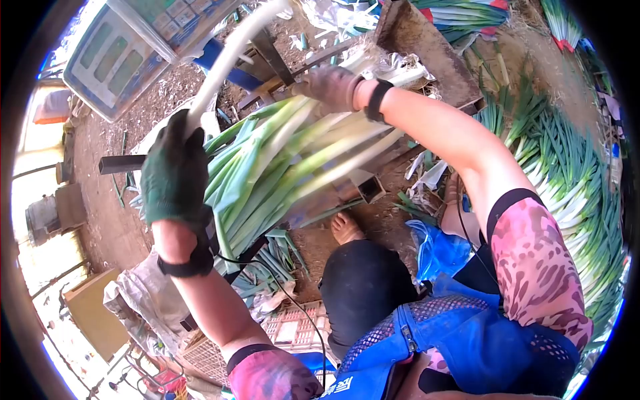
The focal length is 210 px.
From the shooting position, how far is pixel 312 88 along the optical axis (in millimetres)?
310

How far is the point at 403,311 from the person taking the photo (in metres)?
0.248

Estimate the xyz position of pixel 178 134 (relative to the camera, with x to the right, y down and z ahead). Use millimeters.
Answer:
(-149, -72, 162)

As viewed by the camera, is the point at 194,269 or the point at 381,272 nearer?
the point at 194,269

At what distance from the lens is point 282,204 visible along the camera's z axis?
0.464 meters

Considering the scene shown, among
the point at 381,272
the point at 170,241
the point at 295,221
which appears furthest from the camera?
the point at 295,221

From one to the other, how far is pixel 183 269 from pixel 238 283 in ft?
2.525

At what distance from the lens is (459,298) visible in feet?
0.739

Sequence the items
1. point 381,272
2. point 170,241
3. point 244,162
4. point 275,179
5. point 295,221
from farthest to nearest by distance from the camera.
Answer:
point 295,221
point 275,179
point 244,162
point 381,272
point 170,241

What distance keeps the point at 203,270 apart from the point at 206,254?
19 millimetres

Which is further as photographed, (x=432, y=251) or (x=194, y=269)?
(x=432, y=251)

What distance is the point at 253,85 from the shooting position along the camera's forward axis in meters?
0.474

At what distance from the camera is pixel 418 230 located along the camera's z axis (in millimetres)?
710

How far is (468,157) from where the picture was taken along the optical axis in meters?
0.204

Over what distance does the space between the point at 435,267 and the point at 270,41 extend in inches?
35.85

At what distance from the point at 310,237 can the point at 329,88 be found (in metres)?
0.561

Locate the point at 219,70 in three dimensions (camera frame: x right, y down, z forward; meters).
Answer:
(-0.100, -0.129, 0.146)

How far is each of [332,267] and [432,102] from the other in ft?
0.936

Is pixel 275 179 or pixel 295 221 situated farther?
pixel 295 221

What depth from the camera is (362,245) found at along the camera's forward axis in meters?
0.320

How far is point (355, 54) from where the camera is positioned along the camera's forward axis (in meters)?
0.337

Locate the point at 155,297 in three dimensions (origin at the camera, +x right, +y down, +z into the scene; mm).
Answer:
(-684, 373, 554)

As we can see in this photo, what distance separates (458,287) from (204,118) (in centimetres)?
89.5
